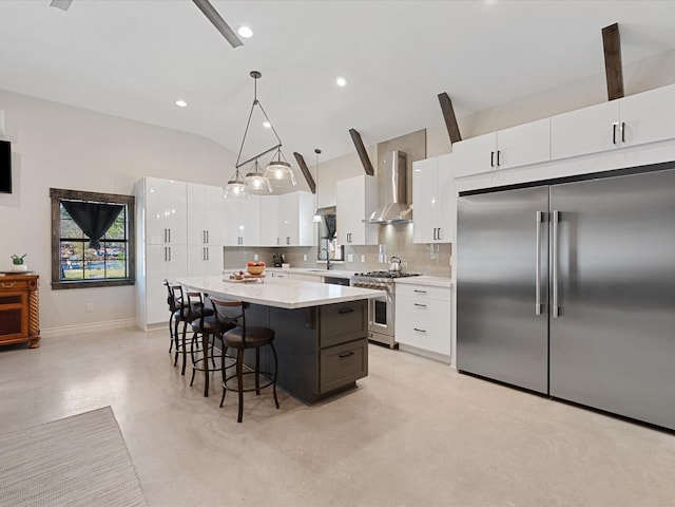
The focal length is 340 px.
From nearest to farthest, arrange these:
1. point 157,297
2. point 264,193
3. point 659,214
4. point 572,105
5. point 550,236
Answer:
1. point 659,214
2. point 550,236
3. point 572,105
4. point 157,297
5. point 264,193

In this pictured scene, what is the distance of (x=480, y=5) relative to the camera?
2.92 m

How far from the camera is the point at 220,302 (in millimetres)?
2695

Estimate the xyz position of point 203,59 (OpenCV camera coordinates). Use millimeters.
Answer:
(-1615, -2324, 4086)

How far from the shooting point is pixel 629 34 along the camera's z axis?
2.84m

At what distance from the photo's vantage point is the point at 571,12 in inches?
110

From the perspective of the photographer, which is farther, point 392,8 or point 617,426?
point 392,8

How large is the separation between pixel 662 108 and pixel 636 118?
0.14 meters

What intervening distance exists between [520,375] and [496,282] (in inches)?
34.1

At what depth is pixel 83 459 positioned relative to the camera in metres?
2.15

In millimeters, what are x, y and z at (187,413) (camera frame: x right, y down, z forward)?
(-1212, 1289, 2744)

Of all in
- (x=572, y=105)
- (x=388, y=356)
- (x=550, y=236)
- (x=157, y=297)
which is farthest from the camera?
(x=157, y=297)

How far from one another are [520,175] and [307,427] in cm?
283

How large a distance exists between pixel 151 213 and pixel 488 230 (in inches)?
193

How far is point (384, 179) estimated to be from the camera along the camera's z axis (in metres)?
5.18

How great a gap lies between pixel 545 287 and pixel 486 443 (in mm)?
1399

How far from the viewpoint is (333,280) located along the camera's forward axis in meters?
5.27

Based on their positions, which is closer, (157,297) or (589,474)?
(589,474)

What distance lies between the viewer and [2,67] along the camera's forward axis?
4254mm

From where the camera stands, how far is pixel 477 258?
3377 millimetres

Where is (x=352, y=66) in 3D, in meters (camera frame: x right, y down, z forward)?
(0.18, -2.19, 3.97)

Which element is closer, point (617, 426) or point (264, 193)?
point (617, 426)

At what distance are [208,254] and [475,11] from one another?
5105 millimetres
